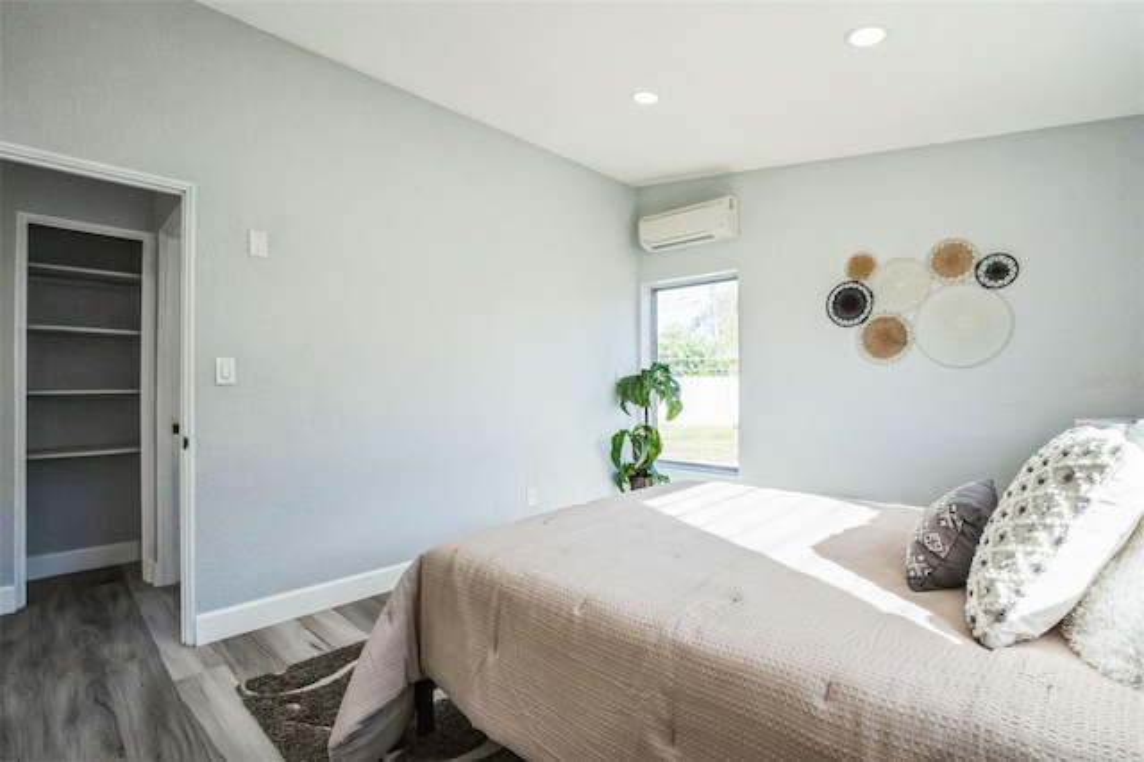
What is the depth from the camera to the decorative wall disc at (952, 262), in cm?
330.2
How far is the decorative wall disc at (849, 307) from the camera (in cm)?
364.6
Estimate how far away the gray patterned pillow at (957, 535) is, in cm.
136.2
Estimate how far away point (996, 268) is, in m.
3.180
